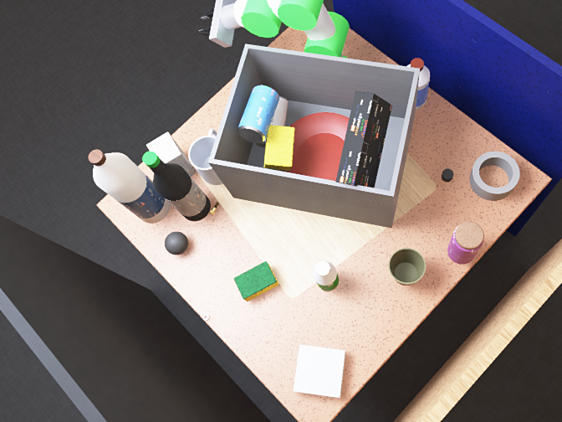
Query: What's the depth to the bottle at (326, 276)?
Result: 121 cm.
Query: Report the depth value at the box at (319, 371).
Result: 123 cm.
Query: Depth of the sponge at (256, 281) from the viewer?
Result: 131 cm.
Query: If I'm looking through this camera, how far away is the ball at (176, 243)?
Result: 136 cm.
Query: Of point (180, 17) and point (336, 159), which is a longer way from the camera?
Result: Point (180, 17).
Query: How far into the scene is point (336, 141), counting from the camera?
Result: 143 cm.
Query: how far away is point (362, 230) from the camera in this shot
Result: 135 cm.
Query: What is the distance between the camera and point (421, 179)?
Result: 137 cm.
